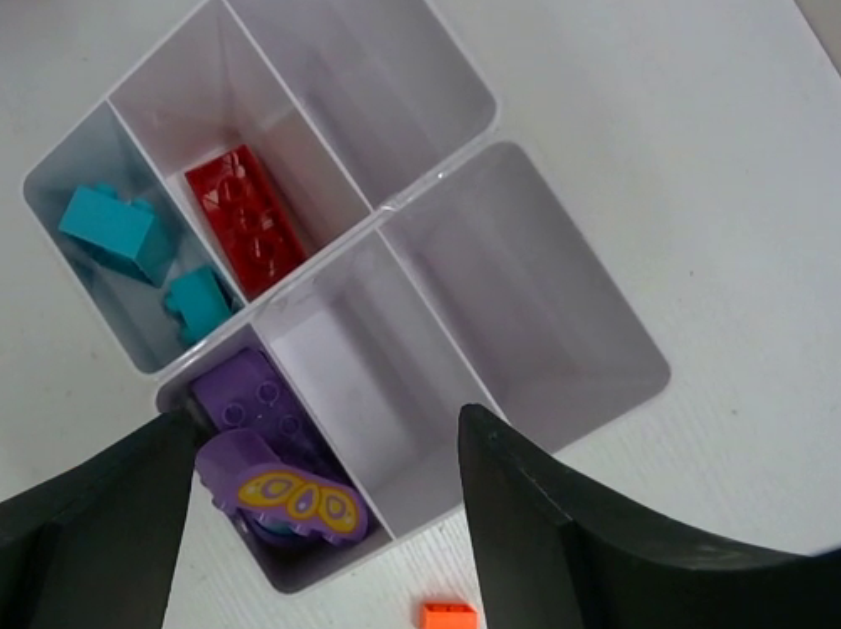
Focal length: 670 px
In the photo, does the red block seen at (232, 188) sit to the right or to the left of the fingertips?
left

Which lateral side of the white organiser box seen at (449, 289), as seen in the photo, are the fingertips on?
left

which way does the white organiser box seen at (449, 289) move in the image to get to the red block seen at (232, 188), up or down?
up

